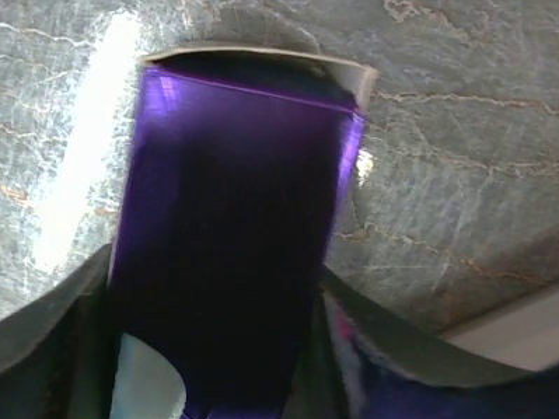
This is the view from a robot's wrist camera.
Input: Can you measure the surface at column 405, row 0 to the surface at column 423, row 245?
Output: About 6.5 cm.
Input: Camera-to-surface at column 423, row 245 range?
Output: About 15.7 cm.
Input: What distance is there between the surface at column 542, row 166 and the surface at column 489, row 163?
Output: About 1.3 cm.
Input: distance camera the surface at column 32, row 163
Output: About 14.7 cm.
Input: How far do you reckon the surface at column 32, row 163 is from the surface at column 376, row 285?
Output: About 10.3 cm.
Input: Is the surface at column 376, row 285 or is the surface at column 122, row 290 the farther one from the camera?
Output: The surface at column 376, row 285.
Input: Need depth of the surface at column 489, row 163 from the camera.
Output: About 15.0 cm.
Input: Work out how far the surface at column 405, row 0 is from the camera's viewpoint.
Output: About 13.6 cm.
